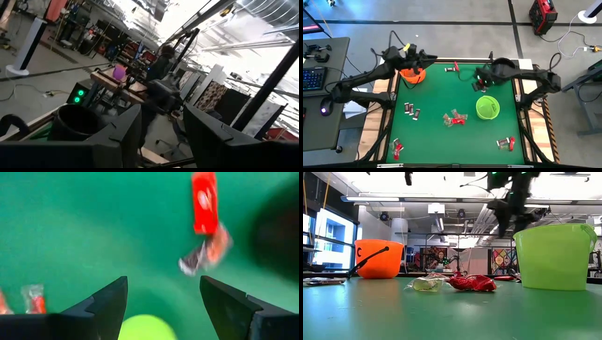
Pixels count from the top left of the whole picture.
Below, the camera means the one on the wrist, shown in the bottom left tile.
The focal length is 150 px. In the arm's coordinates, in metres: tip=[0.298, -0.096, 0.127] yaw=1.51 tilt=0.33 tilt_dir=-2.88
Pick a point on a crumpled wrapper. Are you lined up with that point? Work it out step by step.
Crumpled wrapper: at (205, 253)
Where the gripper would land: (168, 264)
Error right in the image ~ 0.058 m
Error up in the image ~ 0.017 m
Image right, in the arm's axes = (cos(yaw), sin(yaw)) = (cos(1.51), sin(1.51)) = (0.061, 0.998)
Image up, in the arm's axes = (-sin(yaw), cos(yaw)) = (-0.998, 0.061)
Move = error right * image right + error up * image up = 0.058 * (0.061, 0.998) + 0.017 * (-0.998, 0.061) = (-0.013, 0.059) m
New position = tip + move = (0.298, -0.096) + (-0.013, 0.059) = (0.285, -0.037) m
Distance to move = sqrt((-0.013)**2 + 0.059**2) = 0.060 m
Lined up (within 0.02 m)? 0.060 >= 0.02, so no
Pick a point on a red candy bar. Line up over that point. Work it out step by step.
Red candy bar: at (205, 202)
Where the gripper would land: (168, 264)
Error right in the image ~ 0.052 m
Error up in the image ~ 0.092 m
Image right, in the arm's axes = (cos(yaw), sin(yaw)) = (cos(1.51), sin(1.51)) = (0.061, 0.998)
Image up, in the arm's axes = (-sin(yaw), cos(yaw)) = (-0.998, 0.061)
Move = error right * image right + error up * image up = 0.052 * (0.061, 0.998) + 0.092 * (-0.998, 0.061) = (-0.089, 0.058) m
New position = tip + move = (0.298, -0.096) + (-0.089, 0.058) = (0.209, -0.038) m
Distance to move = sqrt((-0.089)**2 + 0.058**2) = 0.106 m
Lined up before the move (within 0.02 m)? 0.106 >= 0.02, so no
